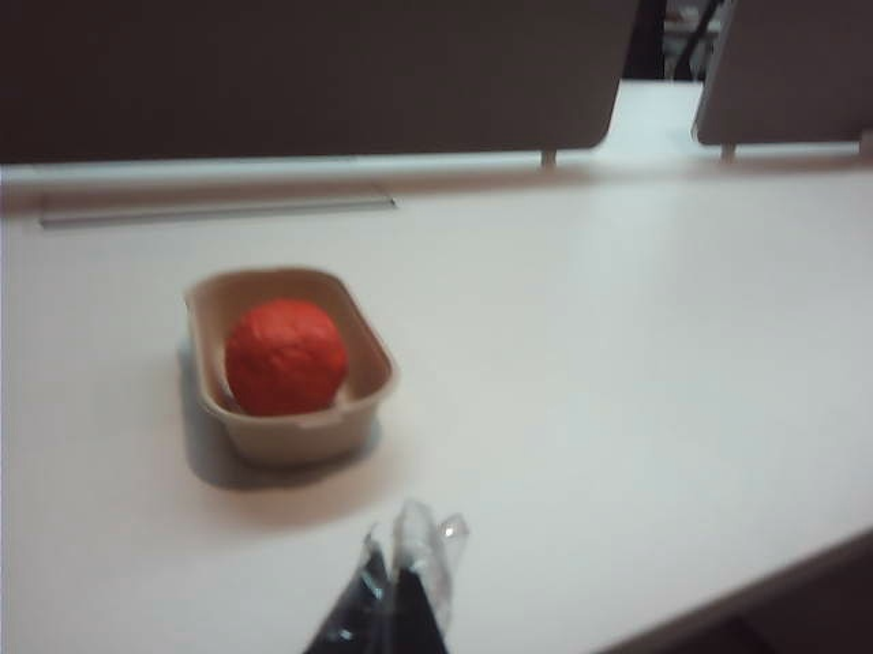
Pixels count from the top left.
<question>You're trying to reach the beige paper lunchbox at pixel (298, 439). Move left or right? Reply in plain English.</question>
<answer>My answer: left.</answer>
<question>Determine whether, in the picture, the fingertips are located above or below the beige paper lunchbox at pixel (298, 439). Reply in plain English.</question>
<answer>In the picture, the fingertips are below the beige paper lunchbox at pixel (298, 439).</answer>
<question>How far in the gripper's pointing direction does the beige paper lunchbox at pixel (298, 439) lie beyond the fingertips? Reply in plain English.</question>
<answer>About 8.1 in along the axis.</answer>
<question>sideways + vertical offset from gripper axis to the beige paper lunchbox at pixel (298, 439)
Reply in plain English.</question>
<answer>Move 3.0 in to the left and 5.5 in down.</answer>
